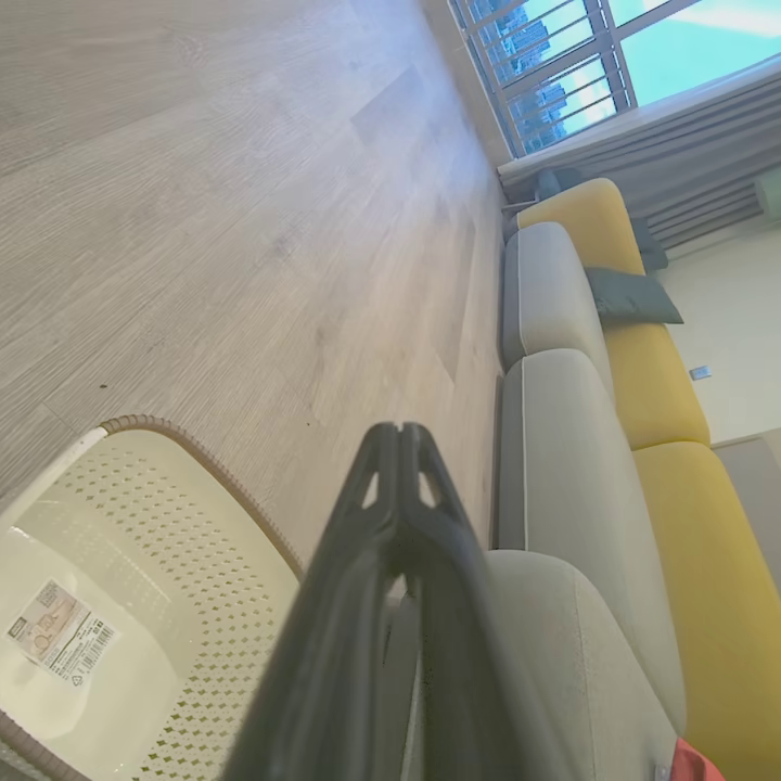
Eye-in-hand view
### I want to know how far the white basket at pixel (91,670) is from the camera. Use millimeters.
About 463 mm.

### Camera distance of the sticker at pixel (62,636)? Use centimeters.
Roughly 45.3 cm from the viewpoint.

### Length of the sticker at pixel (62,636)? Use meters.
It's 0.082 m long.

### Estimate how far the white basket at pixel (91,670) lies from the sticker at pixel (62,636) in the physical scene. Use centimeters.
Just about 4.3 cm.

